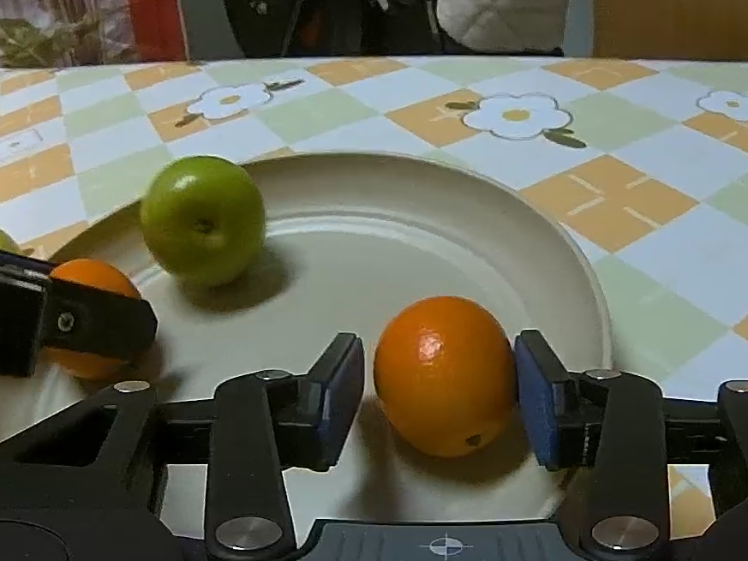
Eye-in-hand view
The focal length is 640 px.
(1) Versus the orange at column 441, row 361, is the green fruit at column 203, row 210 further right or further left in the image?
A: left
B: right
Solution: A
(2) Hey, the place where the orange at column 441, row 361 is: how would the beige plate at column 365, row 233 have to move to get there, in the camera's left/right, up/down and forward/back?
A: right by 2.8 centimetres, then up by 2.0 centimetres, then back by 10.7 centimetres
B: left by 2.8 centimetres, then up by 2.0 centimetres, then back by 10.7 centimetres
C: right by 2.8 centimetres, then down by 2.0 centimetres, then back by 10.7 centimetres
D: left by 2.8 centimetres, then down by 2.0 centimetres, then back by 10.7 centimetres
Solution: C
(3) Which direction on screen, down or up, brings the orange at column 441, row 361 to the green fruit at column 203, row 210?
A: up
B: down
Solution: A
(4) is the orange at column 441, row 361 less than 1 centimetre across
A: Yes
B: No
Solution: B
